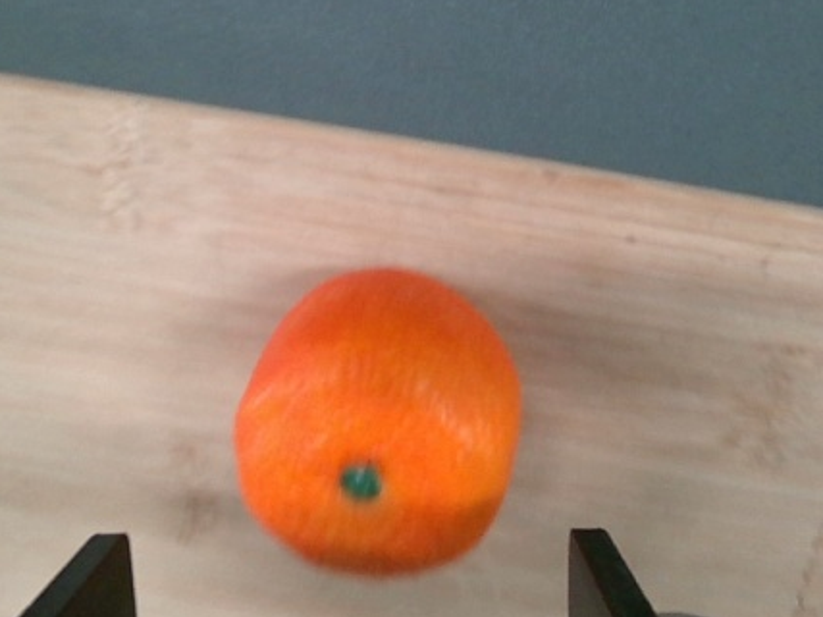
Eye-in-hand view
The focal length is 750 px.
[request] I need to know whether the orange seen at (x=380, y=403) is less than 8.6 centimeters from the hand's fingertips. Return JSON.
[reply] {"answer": true}
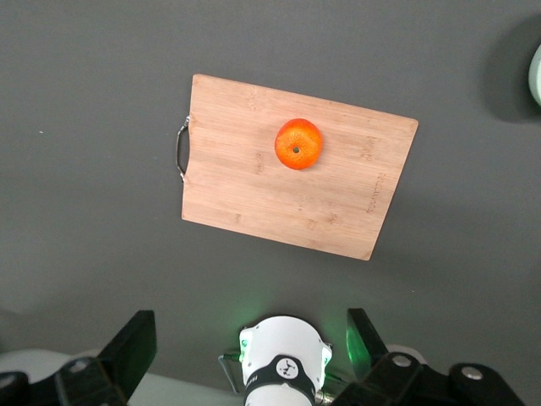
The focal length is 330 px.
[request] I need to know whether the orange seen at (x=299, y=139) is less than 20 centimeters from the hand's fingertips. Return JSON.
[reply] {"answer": false}
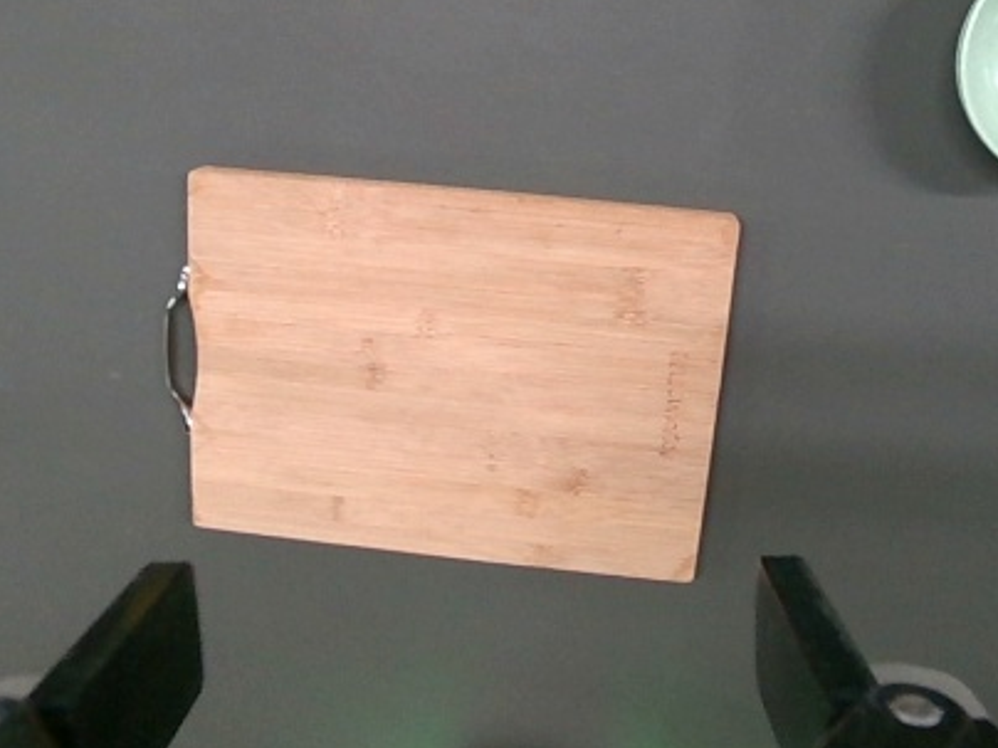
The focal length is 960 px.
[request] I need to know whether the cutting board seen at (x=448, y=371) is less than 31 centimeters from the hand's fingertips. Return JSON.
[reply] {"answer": false}
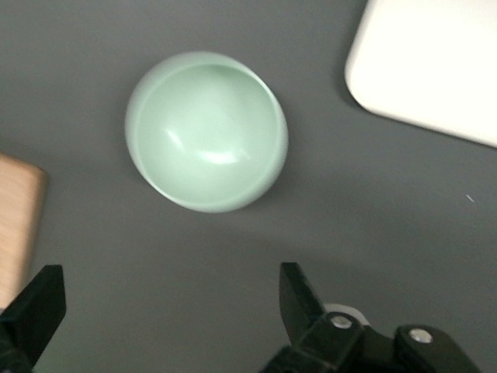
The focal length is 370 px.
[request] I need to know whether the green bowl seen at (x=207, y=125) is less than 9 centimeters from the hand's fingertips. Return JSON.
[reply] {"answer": false}
